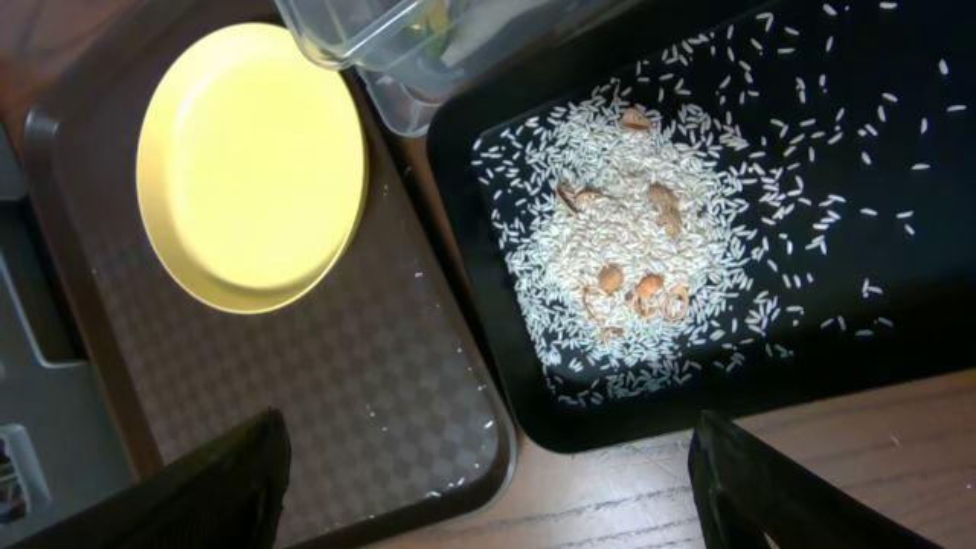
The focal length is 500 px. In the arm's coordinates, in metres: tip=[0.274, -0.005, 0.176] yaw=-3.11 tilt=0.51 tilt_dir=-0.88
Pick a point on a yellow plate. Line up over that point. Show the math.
Yellow plate: pixel (252, 151)
Going straight down, the gripper lands at: (594, 327)
Error right in the image: about -0.231 m
Error up in the image: about 0.108 m
Image right, in the arm's axes = (cos(yaw), sin(yaw)) = (cos(-3.11), sin(-3.11)) = (-1.000, -0.032)
Image up, in the arm's axes = (-sin(yaw), cos(yaw)) = (0.032, -1.000)
Move = error right * image right + error up * image up = -0.231 * (-1.000, -0.032) + 0.108 * (0.032, -1.000) = (0.234, -0.101) m
New position = tip + move = (0.274, -0.005) + (0.234, -0.101) = (0.508, -0.106) m
Length of the move = sqrt(0.234^2 + (-0.101)^2) = 0.255 m
Already lined up (within 0.02 m)? 0.255 >= 0.02, so no
